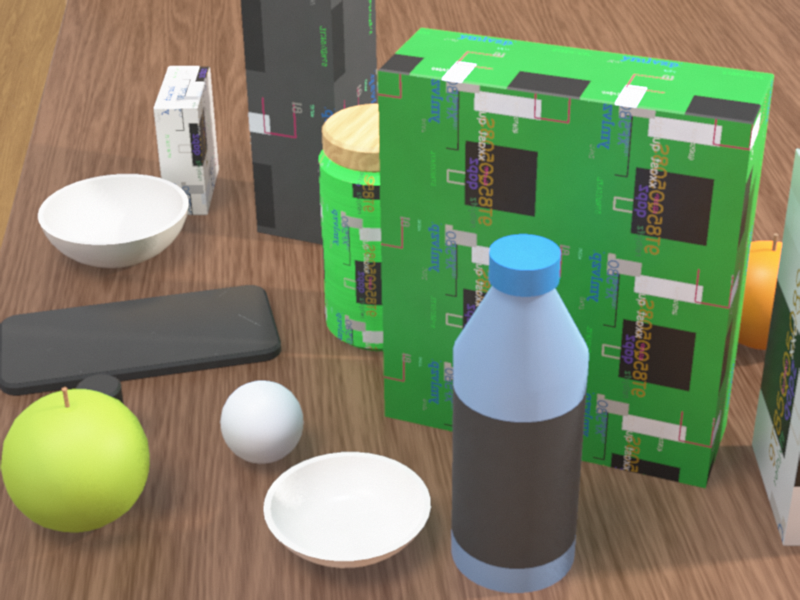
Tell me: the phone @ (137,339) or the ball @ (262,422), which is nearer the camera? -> Should be the ball.
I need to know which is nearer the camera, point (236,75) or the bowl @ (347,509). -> The bowl @ (347,509) is closer.
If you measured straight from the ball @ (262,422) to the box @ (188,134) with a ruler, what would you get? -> About 29.3 cm, straight-line.
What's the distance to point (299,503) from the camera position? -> Somewhere near 70.7 cm.
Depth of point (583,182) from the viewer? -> It's 66.3 cm away.
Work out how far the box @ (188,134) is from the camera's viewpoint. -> Somewhere near 94.8 cm.
